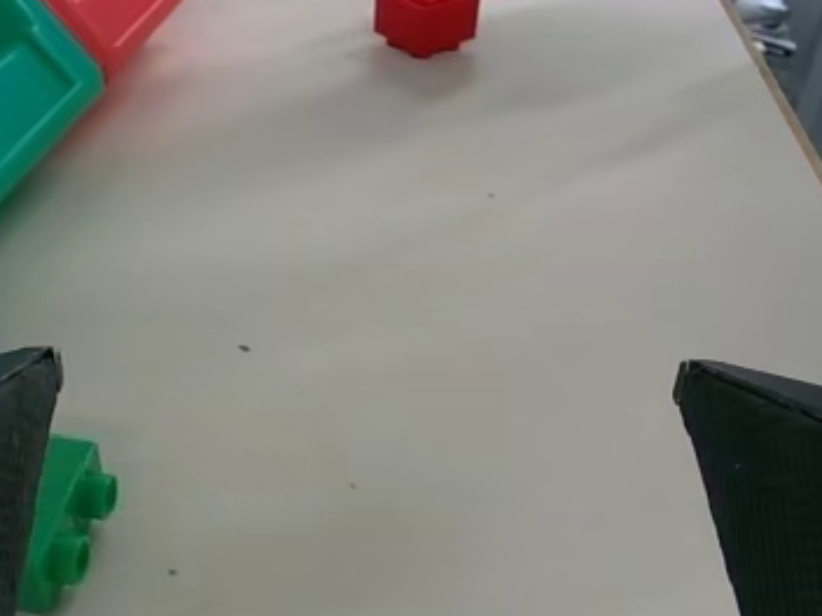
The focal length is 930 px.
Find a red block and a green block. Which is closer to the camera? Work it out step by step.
Red block: pixel (423, 15), depth: about 35.8 cm
Green block: pixel (80, 493), depth: about 17.3 cm
Compare the depths: 17.3 < 35.8
Closer to the camera: green block
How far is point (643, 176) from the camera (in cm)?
29.5
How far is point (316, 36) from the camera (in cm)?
38.6
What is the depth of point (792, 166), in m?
0.30
